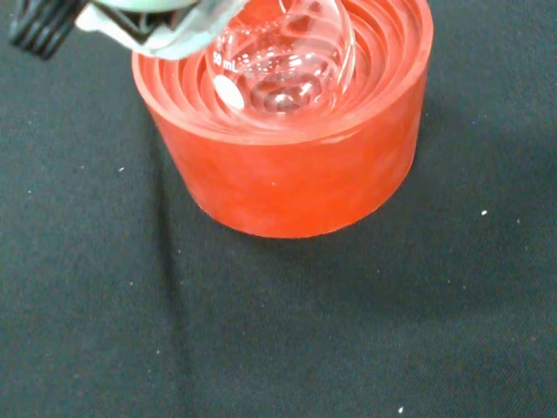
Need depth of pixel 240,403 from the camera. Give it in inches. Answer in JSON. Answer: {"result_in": 6.1}
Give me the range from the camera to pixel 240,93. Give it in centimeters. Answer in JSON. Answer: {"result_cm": 16.8}
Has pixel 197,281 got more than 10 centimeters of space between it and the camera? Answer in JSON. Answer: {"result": true}
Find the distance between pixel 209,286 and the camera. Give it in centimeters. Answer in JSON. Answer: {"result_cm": 17.8}
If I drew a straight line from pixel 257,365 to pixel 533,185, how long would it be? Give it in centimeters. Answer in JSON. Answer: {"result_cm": 11.2}
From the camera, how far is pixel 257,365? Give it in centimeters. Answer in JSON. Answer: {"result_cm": 16.1}
